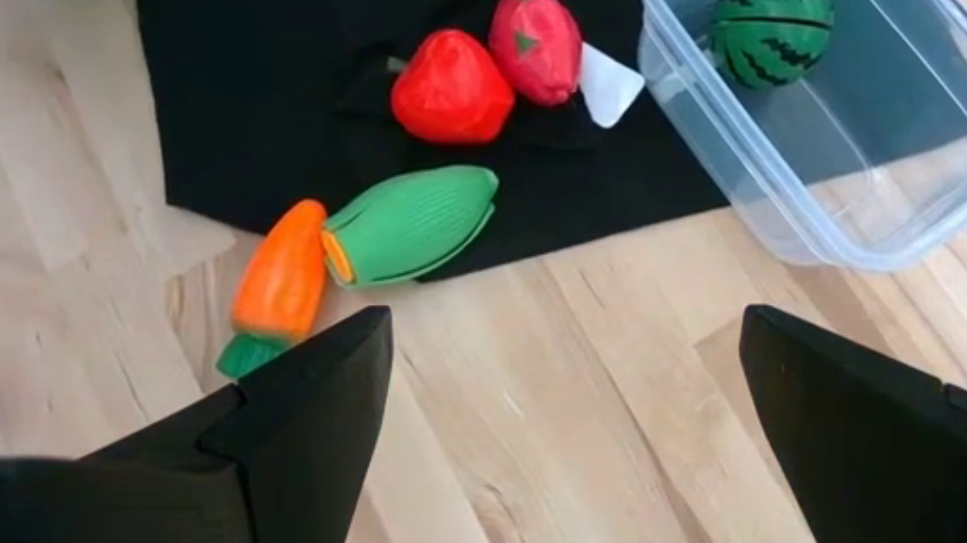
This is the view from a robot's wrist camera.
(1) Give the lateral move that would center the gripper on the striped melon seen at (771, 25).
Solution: 11.2 cm to the right.
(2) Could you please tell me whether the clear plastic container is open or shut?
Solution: It is open.
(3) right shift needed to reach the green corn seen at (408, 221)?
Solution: no
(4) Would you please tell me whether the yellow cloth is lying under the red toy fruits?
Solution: Yes, but the cloth is black, not yellow.
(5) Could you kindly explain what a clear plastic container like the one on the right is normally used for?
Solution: It is normally used for storing or carrying things.
